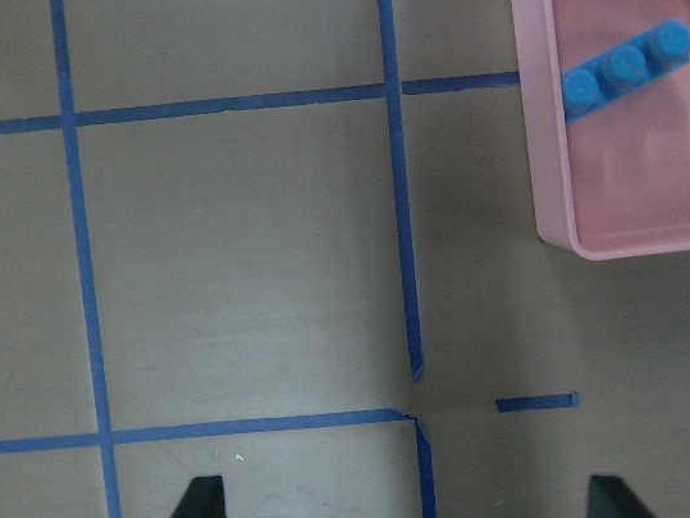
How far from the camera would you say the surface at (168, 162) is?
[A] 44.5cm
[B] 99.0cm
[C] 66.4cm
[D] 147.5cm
[A]
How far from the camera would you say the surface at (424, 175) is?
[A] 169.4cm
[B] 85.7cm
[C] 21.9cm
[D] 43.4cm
[D]
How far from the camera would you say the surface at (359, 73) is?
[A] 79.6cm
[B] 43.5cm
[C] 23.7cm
[B]
